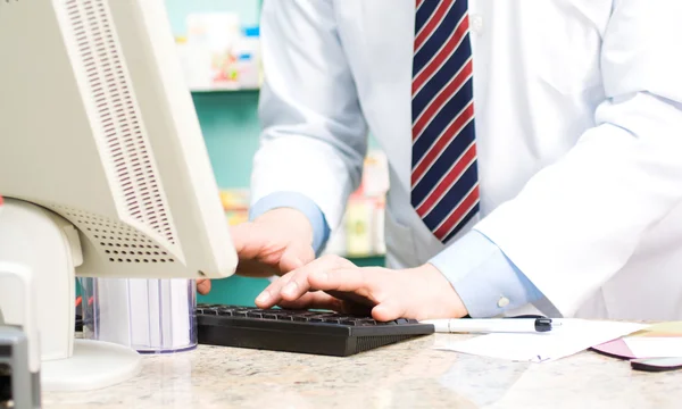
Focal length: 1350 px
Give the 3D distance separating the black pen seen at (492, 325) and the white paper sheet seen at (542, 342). 9 cm
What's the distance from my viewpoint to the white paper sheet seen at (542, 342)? 131 cm
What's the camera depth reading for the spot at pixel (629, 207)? 157 cm
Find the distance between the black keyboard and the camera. 129 cm
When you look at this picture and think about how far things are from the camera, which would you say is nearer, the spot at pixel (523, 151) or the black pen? the black pen
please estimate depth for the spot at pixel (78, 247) 125 cm
